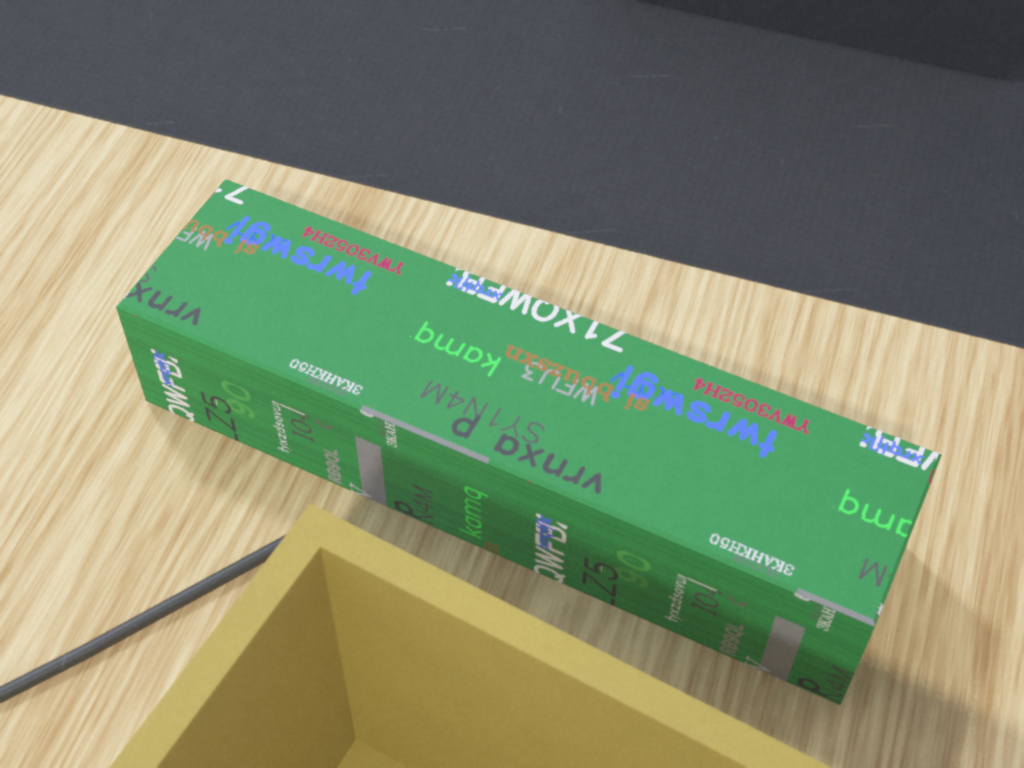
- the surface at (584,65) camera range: 1.613 m.
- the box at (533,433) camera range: 0.314 m.
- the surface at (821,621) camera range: 0.296 m.
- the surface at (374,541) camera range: 0.247 m.
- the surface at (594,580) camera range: 0.326 m.
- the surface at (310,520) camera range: 0.249 m.
